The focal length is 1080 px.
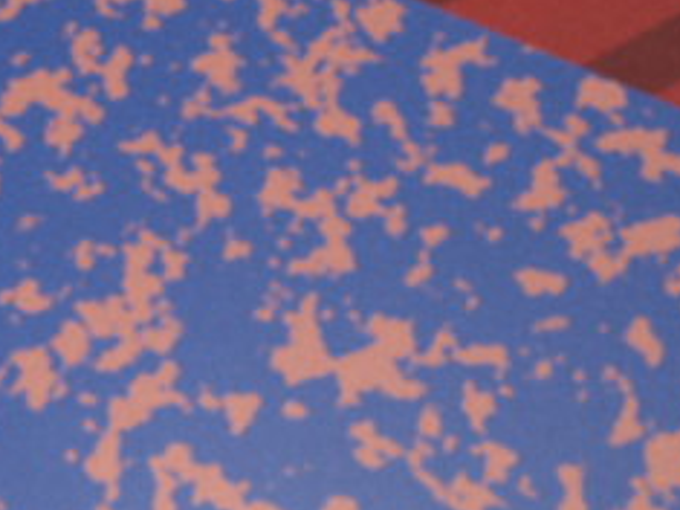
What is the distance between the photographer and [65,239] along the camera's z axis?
25.8cm

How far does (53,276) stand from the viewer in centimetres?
25.4

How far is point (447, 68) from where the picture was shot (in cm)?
28.0

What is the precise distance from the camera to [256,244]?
25.9 cm

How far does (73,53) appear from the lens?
0.910 ft

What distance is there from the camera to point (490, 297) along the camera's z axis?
257mm
